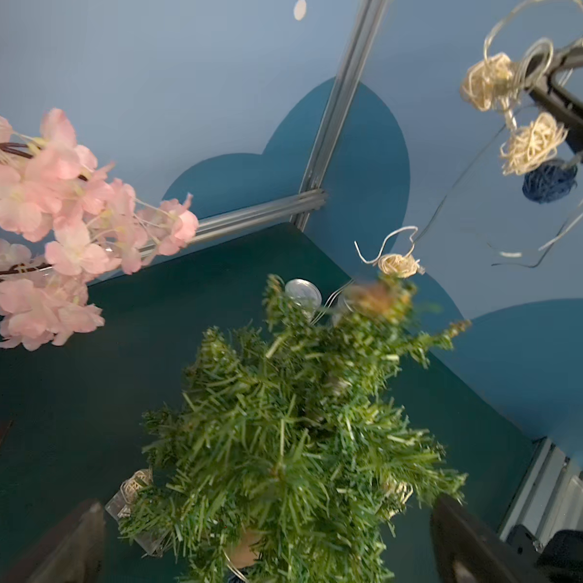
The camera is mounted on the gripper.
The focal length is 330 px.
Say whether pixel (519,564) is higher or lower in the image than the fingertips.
In the image, pixel (519,564) appears lower than the fingertips.
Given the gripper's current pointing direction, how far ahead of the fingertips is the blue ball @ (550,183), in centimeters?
Approx. 17.3 centimeters.
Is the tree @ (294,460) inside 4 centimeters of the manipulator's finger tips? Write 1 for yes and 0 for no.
0
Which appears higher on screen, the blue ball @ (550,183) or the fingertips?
In the picture, the blue ball @ (550,183) appears higher than the fingertips.
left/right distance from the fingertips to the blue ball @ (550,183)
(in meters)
Just about 0.193 meters to the right.
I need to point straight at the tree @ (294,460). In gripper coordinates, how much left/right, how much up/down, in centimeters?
You'd move 1.5 centimeters to the right and 6.1 centimeters down.
